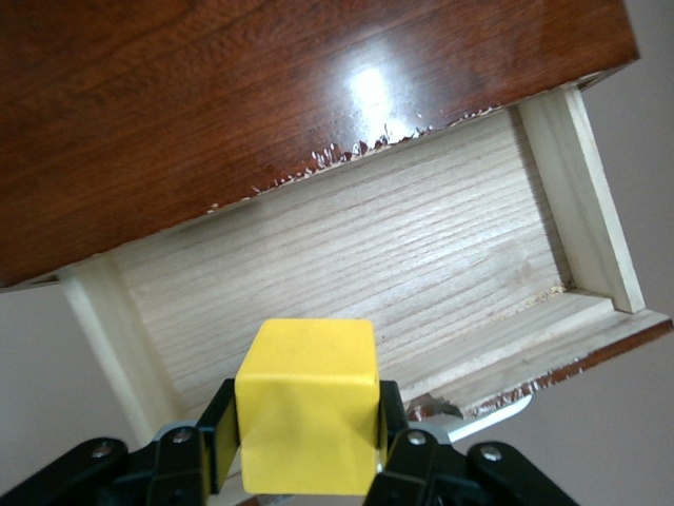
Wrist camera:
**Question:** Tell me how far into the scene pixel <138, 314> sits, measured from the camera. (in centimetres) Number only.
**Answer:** 27.6

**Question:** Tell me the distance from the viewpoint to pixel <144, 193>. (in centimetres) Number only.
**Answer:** 18.8

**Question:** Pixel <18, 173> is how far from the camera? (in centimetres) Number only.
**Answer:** 18.3

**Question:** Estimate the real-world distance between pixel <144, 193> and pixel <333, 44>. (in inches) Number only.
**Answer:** 4.4

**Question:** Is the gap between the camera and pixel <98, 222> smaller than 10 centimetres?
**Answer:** Nope

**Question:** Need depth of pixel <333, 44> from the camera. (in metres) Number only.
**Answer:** 0.191

